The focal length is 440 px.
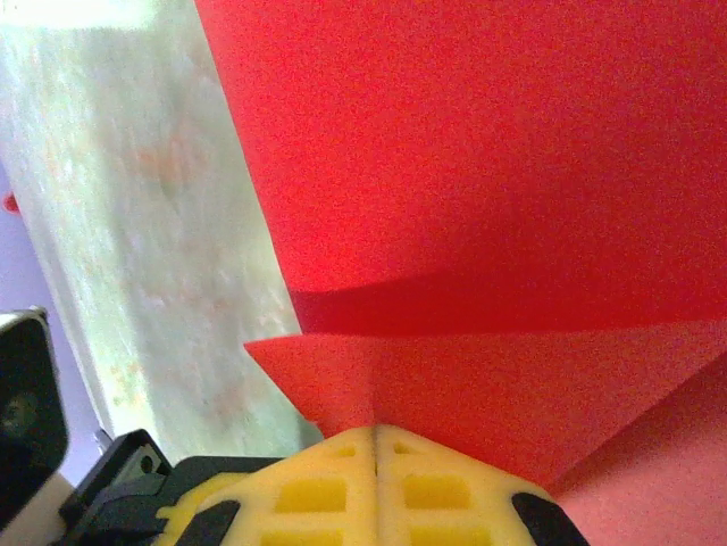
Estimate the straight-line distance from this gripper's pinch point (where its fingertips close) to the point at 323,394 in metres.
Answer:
0.018

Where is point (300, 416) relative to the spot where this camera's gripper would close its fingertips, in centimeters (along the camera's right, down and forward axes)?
(-2.3, 1.0, 5.0)

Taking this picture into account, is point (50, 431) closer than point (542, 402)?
No

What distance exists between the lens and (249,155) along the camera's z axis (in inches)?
4.63

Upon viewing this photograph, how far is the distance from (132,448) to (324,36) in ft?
0.472

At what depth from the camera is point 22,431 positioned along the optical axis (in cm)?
9.8

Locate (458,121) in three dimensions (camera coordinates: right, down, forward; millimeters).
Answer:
(15, -25, 71)

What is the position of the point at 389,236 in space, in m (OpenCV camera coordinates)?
(0.004, -0.008, 0.089)

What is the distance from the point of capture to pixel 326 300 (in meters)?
0.111

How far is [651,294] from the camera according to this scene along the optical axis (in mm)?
58

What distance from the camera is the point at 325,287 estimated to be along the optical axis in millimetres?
110

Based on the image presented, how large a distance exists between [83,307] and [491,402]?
401mm

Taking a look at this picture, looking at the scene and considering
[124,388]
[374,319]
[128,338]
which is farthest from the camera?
[124,388]

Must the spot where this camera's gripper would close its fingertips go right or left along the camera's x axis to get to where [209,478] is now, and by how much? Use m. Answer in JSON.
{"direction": "left", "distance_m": 0.046}

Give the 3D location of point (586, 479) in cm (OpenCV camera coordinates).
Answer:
(3.8, 3.5, 7.5)

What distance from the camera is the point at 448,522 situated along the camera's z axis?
5.8 cm

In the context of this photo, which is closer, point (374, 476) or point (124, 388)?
point (374, 476)

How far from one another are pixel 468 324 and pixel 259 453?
5.26 inches

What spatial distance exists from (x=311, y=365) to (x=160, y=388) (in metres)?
0.201

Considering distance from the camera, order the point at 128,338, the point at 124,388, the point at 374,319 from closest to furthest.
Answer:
the point at 374,319
the point at 128,338
the point at 124,388

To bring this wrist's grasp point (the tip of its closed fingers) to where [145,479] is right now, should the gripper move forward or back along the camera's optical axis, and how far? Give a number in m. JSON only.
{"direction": "forward", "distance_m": 0.032}

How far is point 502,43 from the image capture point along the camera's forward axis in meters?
0.063

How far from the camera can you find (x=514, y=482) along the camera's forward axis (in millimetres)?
66

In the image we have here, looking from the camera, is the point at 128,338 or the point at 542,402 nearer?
the point at 542,402

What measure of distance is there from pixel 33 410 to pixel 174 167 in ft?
0.291

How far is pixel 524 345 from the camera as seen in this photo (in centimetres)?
7.0

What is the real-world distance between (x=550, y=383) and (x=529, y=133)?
1.51 inches
